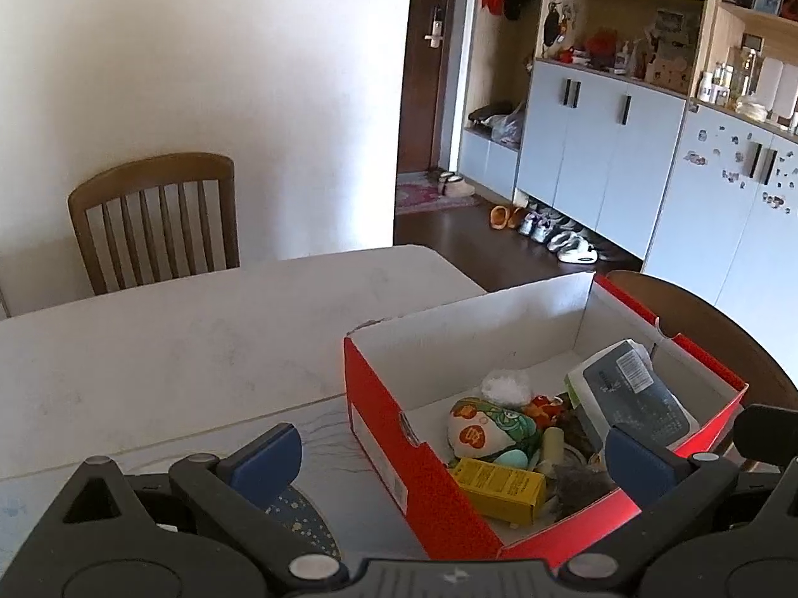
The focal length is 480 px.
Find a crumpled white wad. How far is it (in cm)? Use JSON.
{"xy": [507, 386], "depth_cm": 43.2}
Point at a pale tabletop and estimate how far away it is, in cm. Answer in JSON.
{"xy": [143, 348], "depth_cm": 46.2}
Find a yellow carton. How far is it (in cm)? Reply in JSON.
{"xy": [501, 488], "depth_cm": 33.4}
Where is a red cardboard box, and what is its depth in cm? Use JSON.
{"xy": [390, 437], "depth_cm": 32.8}
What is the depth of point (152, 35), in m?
0.825
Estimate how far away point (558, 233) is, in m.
2.515
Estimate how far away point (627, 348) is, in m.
0.366
